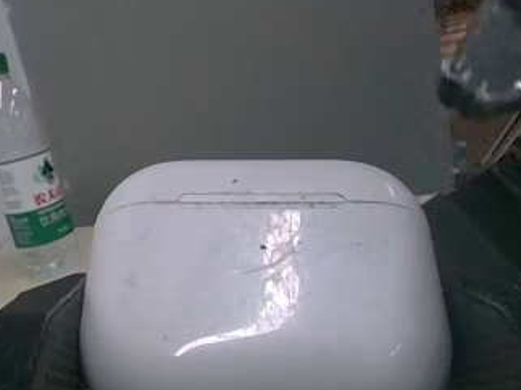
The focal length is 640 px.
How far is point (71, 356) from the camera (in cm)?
8.7
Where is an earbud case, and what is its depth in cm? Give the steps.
Pixel: (263, 297)
Endpoints: (84, 300), (442, 300)
Size in pixels = 442 - 84 = 358 px
Physical size ≈ 4.9 cm
Distance = focal length · physical size / size in pixels = 640 · 4.9 / 358 = 8.8 cm
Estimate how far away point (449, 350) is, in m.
0.084
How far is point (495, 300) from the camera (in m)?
0.080
